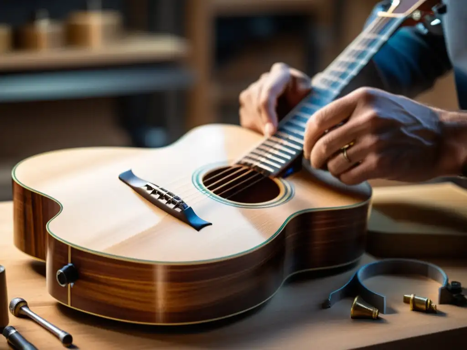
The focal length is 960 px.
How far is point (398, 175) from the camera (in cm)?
141.0
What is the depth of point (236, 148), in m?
1.563
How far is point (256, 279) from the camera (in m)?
1.242
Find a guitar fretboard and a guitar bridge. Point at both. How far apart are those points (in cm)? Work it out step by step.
Guitar fretboard: at (318, 98), depth ≈ 162.9 cm
Guitar bridge: at (163, 200), depth ≈ 131.3 cm
Offset across the image ≈ 29.0 cm
Depth offset = 162.9 - 131.3 = 31.6 cm
Total distance = √(offset across the image² + depth offset²) = √(29.0² + 31.6²) = 42.9 cm
